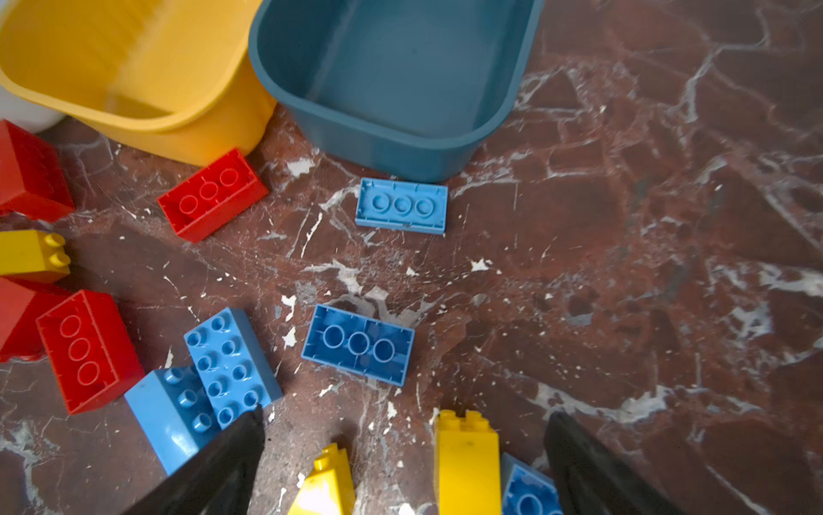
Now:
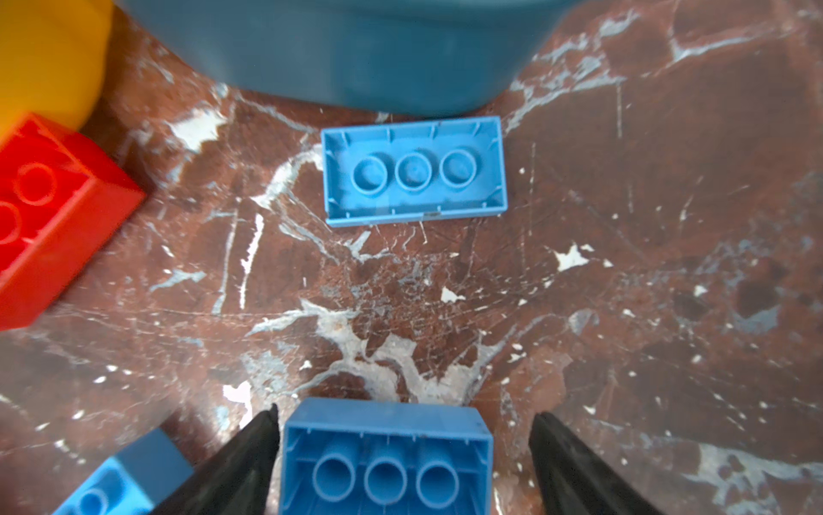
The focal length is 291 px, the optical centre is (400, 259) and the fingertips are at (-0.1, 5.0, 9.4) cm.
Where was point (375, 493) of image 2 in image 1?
[352, 349]
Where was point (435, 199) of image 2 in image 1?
[410, 219]
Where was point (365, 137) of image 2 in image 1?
[381, 184]
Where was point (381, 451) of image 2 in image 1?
[359, 328]
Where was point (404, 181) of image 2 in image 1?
[397, 208]
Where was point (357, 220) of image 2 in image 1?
[369, 222]
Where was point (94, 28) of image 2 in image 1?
[267, 116]
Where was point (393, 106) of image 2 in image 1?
[398, 173]
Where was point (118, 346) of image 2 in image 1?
[233, 264]
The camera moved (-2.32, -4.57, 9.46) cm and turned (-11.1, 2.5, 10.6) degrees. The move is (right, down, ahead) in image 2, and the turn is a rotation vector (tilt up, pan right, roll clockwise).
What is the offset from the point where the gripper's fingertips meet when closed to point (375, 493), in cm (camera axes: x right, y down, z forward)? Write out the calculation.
In image 1: (352, 349)
Lens distortion: small
With the camera's turn undone = (352, 349) rotated by (11.1, -2.5, -10.6) degrees = (353, 299)
Parallax in y = 299 − 493 = -194 px
Pixels from centre = 299 − 259 = 40 px
Depth = (focal length × move down − pixels from centre × move ahead) / parallax = (291 × (-4.57) − 40 × 9.46) / (-194) = (-1329.87 − 378.4) / (-194) = -1708.27 / (-194) = 8.8 cm
Right of the camera ≈ -0.8 cm
Down from the camera ≈ 6.7 cm
From the fingertips = (right, down, depth) − fingertips = (-0.8, 6.7, 8.8) − (-0.1, 5.0, 9.4) = (-0.7, 1.7, -0.6) cm
Between the fingers? maybe
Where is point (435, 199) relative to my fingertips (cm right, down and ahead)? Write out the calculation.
In image 1: (410, 219)
Lens distortion: small
With the camera's turn undone = (410, 219) rotated by (11.1, -2.5, -10.6) degrees = (384, 160)
Parallax in x = 384 − 435 = -51 px
Pixels from centre = 384 − 400 = -16 px
Depth = (focal length × move right − pixels from centre × move ahead) / parallax = (291 × (-2.32) − (-16) × 9.46) / (-51) = (-675.12 − (-151.36)) / (-51) = -523.76 / (-51) = 10.3 cm
Right of the camera = (x − centre x) × depth / focal length = (435 − 400) × 10.3 / 291 = 1.2 cm
Down from the camera = (y − centre y) × depth / focal length = (199 − 259) × 10.3 / 291 = -2.1 cm
From the fingertips = (right, down, depth) − fingertips = (1.2, -2.1, 10.3) − (-0.1, 5.0, 9.4) = (1.3, -7.1, 0.9) cm
Between the fingers? no
